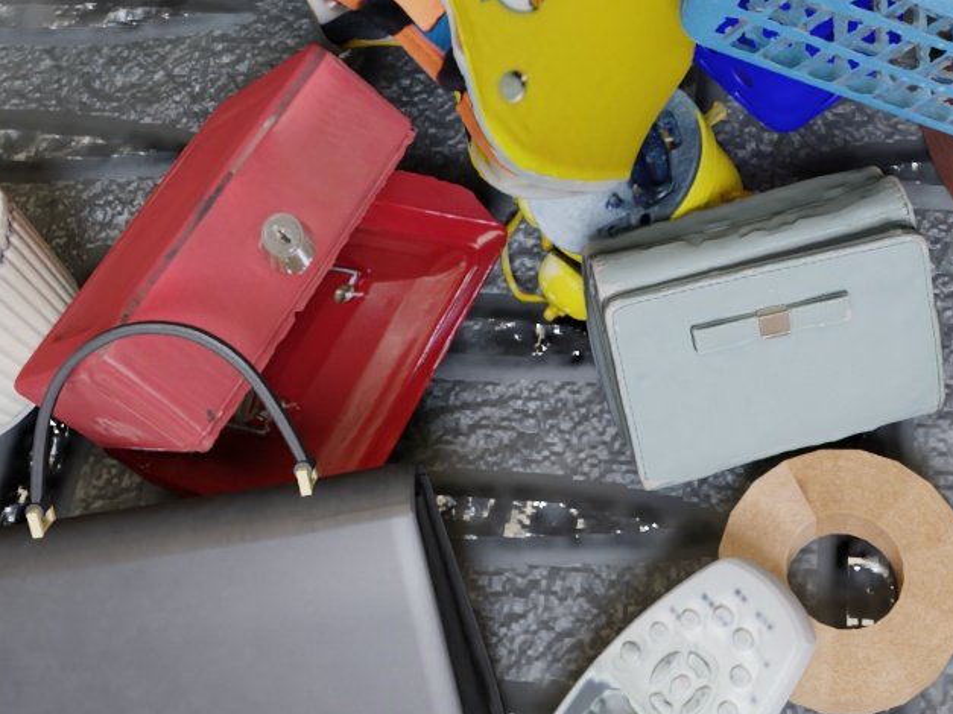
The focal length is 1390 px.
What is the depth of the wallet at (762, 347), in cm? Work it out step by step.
Endpoints: (596, 361), (932, 265)
Physical span: about 13.5 cm
Span in the image = sqrt((932 - 596)^2 + (361 - 265)^2) = 349 px
Depth = focal length * physical span / span in the image = 1390 * 13.5 / 349 = 53.8 cm
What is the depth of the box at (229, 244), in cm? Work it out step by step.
Endpoints: (329, 51), (36, 447)
Physical span: about 19.4 cm
Span in the image = sqrt((329 - 36)^2 + (447 - 51)^2) = 493 px
Depth = focal length * physical span / span in the image = 1390 * 19.4 / 493 = 54.7 cm
